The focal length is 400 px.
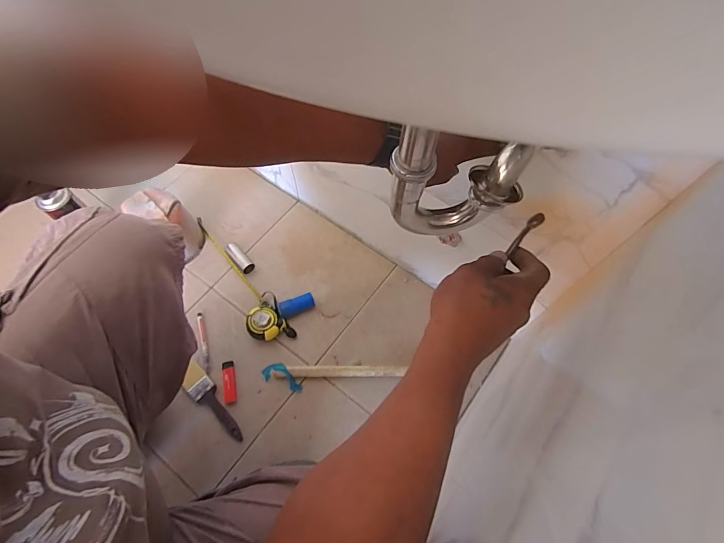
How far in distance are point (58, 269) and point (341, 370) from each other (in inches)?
19.87

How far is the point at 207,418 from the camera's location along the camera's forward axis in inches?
31.12

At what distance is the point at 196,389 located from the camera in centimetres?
80.4

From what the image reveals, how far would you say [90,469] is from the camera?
0.976 feet

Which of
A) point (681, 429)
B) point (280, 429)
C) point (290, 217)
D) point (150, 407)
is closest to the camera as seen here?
point (681, 429)

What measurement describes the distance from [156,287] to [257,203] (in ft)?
1.746

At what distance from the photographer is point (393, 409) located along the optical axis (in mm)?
309

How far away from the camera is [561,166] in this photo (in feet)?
1.455

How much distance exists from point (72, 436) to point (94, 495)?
0.071m

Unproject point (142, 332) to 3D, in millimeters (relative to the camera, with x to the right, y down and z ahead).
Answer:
(-271, 76, 494)

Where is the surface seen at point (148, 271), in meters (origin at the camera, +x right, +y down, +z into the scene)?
(-0.272, 0.000, 0.507)

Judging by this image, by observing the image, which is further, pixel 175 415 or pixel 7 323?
pixel 175 415

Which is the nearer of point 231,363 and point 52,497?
point 52,497

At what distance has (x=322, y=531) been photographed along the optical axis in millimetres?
269

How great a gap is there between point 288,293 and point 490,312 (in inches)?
24.70

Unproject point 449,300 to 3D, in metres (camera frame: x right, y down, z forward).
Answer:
(0.074, 0.025, 0.337)

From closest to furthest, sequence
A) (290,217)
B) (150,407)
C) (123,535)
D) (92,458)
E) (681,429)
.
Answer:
1. (123,535)
2. (92,458)
3. (681,429)
4. (150,407)
5. (290,217)

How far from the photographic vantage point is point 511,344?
830mm

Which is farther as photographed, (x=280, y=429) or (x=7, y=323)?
(x=280, y=429)

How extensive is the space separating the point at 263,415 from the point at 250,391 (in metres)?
0.056

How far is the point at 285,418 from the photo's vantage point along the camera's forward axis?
79.1 centimetres

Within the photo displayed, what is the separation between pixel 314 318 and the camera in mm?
877

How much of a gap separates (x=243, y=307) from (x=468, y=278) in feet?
2.121
